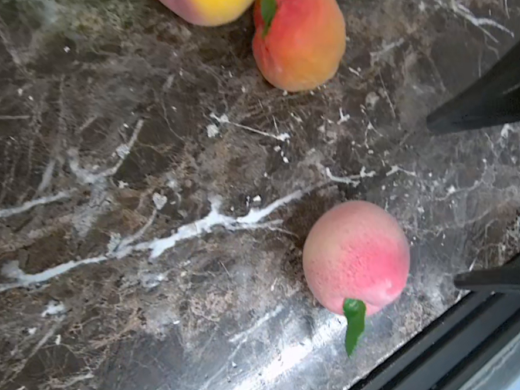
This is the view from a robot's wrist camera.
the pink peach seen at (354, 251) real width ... 7.1 cm.
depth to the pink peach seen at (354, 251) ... 25.2 cm.
